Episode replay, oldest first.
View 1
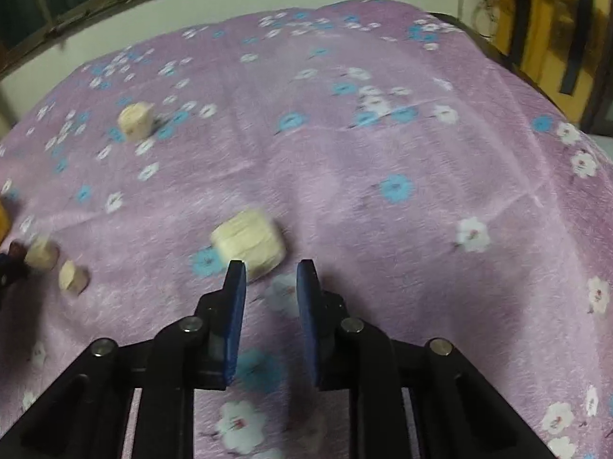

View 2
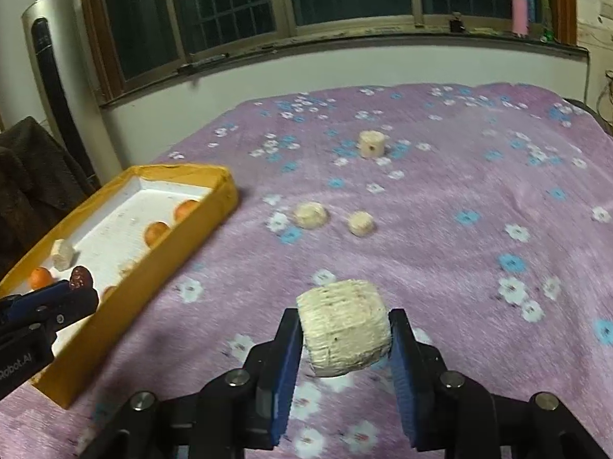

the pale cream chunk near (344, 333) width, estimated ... 1.1 inches
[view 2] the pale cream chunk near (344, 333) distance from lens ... 3.9 inches
